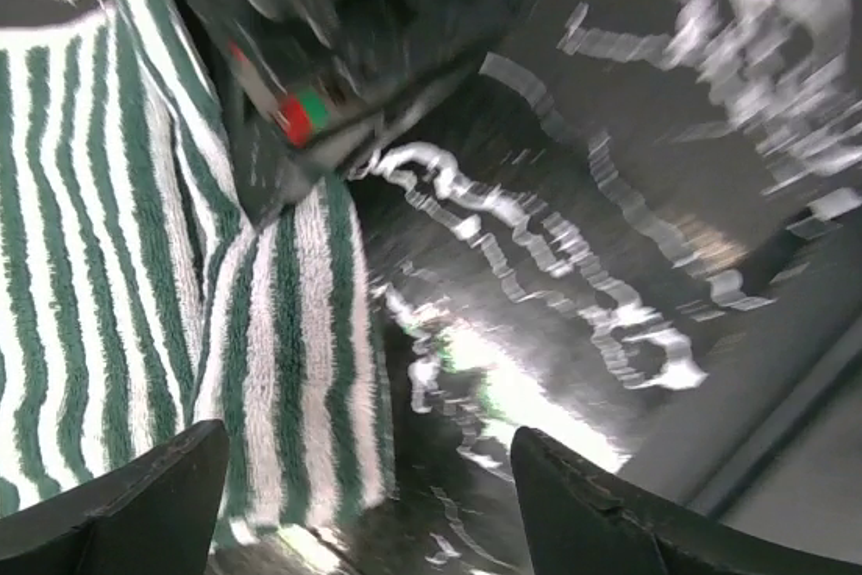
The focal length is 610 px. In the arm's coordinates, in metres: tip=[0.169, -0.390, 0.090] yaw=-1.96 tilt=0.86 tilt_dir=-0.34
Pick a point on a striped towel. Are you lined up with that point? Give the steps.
Striped towel: pixel (85, 299)
Going straight down, the gripper lands at: (382, 418)
Error right in the image: about -0.110 m
Error up in the image: about 0.041 m
Image right, in the arm's axes = (cos(yaw), sin(yaw)) = (cos(-1.96), sin(-1.96)) = (-0.379, -0.925)
Image up, in the arm's axes = (-sin(yaw), cos(yaw)) = (0.925, -0.379)
Move = error right * image right + error up * image up = -0.110 * (-0.379, -0.925) + 0.041 * (0.925, -0.379) = (0.080, 0.086) m
New position = tip + move = (0.169, -0.390) + (0.080, 0.086) = (0.249, -0.304) m
Distance to move = sqrt(0.080^2 + 0.086^2) = 0.117 m
Lined up (within 0.02 m)? 0.117 >= 0.02, so no
